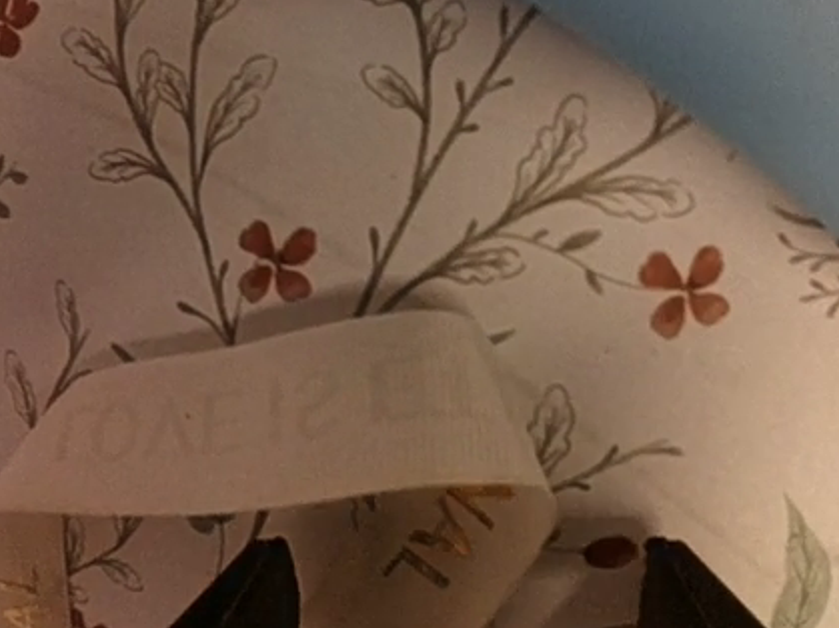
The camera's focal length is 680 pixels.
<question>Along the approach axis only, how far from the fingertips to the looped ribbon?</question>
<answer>Approximately 1.1 cm</answer>
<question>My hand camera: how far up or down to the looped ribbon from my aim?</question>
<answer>2.4 cm up</answer>
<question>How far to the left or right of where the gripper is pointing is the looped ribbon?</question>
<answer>1.0 cm to the left</answer>
